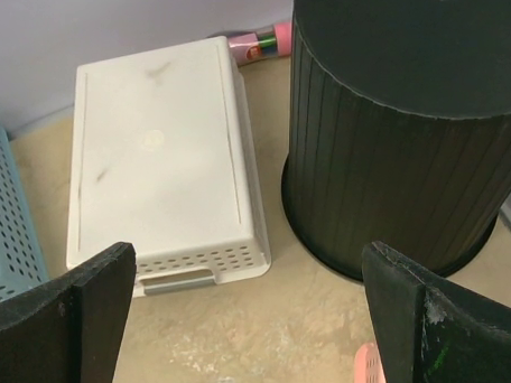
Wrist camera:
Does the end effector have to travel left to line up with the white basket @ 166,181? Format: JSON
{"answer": true}
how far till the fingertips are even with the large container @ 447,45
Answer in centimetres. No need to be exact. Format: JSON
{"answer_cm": 15}
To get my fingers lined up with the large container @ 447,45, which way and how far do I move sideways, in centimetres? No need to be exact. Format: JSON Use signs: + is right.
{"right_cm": 11}
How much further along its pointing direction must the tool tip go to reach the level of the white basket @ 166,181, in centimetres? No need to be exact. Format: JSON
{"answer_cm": 22}
